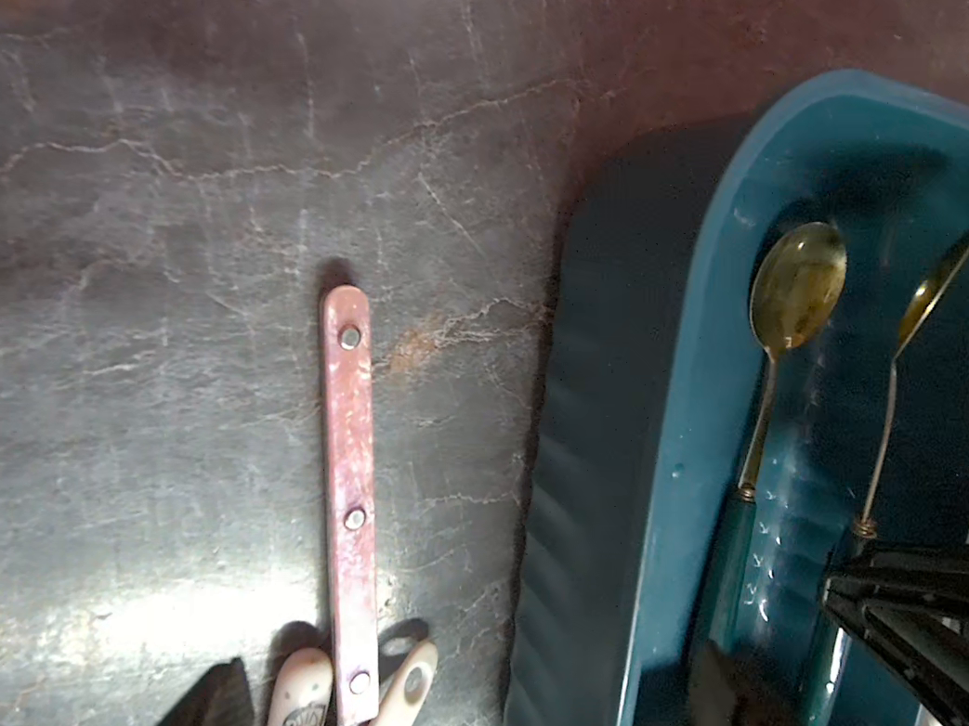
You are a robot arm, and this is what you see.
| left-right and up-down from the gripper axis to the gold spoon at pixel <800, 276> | right 12 cm and up 0 cm |
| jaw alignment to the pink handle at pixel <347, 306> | left 3 cm and up 2 cm |
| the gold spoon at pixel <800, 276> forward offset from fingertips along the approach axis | 16 cm |
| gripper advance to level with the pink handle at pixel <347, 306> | 8 cm |
